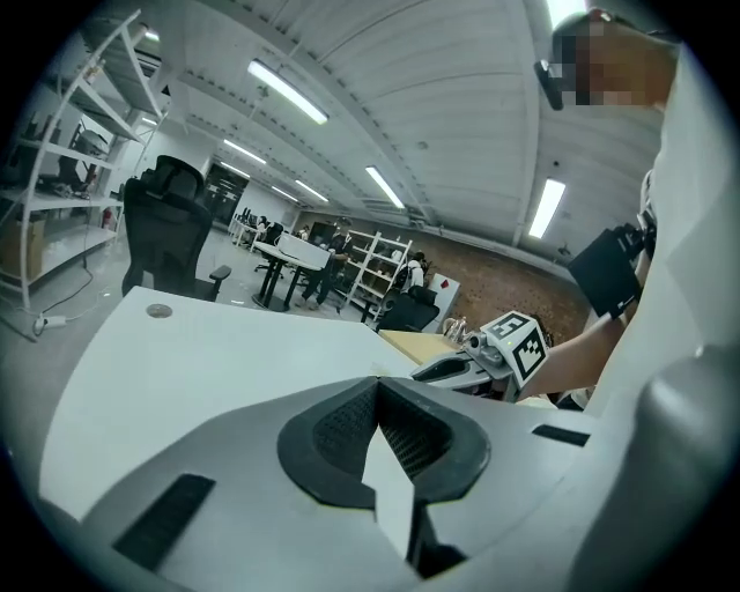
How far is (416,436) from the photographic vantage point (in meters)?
0.070

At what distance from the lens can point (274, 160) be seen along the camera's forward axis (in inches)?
149.28

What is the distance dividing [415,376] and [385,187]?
3.287 meters

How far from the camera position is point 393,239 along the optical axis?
4595mm

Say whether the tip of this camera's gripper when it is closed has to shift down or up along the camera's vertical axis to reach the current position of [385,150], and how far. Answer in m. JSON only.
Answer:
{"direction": "up", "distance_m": 2.189}

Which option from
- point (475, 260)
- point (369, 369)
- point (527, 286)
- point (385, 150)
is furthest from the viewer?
point (475, 260)

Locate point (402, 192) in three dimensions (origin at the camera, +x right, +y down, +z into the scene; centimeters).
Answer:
(62.3, -218.9, 342.3)

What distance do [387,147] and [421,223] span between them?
2156 millimetres

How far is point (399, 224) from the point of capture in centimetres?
458.0

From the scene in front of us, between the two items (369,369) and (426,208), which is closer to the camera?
(369,369)

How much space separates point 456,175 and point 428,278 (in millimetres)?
2223

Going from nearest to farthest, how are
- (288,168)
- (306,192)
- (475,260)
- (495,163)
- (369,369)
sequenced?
1. (369,369)
2. (495,163)
3. (475,260)
4. (288,168)
5. (306,192)

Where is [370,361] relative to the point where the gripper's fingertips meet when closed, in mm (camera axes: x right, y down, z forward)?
(-18, 144, 382)

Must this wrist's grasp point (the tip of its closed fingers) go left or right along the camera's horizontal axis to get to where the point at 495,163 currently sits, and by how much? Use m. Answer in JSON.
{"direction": "right", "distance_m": 1.512}

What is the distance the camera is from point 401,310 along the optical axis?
183.1 cm

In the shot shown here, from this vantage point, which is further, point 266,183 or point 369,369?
point 266,183

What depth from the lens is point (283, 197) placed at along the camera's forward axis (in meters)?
4.880

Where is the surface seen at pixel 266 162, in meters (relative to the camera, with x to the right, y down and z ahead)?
(-2.968, -3.646, 3.693)

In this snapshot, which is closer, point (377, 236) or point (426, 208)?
point (426, 208)

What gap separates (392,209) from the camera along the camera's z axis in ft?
13.732

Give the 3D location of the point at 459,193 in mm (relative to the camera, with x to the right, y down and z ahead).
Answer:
(1486, -1747, 2612)

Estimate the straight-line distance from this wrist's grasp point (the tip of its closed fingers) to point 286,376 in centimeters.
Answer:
26.3

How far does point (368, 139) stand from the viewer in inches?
79.19

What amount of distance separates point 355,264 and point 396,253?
1093 millimetres

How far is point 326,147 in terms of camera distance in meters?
2.791

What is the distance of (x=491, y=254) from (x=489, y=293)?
855mm

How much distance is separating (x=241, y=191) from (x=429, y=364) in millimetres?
7026
